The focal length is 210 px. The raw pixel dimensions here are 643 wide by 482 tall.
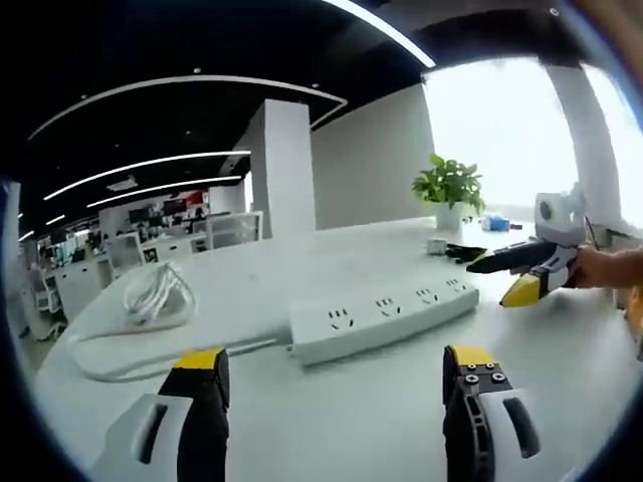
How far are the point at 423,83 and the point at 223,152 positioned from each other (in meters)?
4.207

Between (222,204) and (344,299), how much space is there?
19.029 feet

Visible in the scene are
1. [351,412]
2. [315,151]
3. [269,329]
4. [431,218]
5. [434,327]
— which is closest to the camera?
[351,412]

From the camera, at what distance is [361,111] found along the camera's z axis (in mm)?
2690

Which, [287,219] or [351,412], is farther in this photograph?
[287,219]

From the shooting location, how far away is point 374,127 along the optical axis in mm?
2593

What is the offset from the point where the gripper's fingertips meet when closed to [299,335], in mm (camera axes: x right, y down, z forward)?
(-22, 14, 31)

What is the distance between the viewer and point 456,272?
325 mm

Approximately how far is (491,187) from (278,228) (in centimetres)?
258.4

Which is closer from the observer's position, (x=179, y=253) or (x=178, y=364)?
(x=178, y=364)

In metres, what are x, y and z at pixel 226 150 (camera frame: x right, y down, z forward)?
(-2.371, -2.330, 3.992)

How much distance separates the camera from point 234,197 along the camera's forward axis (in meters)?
5.035

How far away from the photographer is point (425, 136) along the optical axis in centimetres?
207.8

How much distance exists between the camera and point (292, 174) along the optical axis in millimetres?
2688

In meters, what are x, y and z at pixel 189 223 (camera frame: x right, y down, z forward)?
(-2.927, -0.611, 3.658)

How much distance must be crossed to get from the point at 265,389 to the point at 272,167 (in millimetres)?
2761

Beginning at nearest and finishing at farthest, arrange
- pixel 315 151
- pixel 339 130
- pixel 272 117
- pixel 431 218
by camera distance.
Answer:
1. pixel 431 218
2. pixel 272 117
3. pixel 339 130
4. pixel 315 151

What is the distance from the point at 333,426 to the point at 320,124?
4133 millimetres

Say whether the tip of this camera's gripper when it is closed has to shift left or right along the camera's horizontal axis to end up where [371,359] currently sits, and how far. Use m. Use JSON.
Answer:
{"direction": "right", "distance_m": 0.034}

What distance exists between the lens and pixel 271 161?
2.486 meters

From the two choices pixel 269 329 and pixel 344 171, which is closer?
pixel 269 329

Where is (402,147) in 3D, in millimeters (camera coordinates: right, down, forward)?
(904, -1347, 2363)

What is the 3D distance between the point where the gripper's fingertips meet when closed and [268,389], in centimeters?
6.3

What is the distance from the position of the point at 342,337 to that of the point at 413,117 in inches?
110.79

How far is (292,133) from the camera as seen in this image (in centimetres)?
257.6

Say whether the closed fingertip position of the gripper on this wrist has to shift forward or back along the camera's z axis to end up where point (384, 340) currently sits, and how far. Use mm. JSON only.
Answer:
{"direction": "forward", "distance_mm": 45}

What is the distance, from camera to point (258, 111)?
95.92 inches
